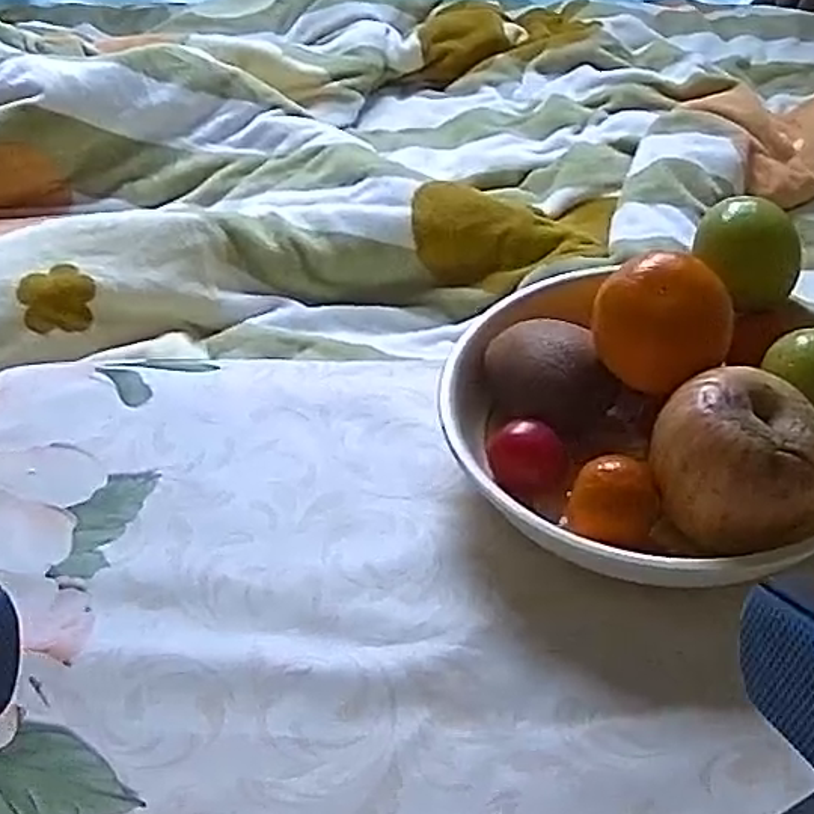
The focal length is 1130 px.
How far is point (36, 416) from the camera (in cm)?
51.7
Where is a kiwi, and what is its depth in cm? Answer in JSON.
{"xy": [541, 365], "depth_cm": 46.3}
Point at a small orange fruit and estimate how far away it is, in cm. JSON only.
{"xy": [659, 324], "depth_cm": 43.2}
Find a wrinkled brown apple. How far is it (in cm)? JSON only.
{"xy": [742, 454], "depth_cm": 38.0}
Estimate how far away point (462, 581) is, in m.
0.423
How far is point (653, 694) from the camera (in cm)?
37.4
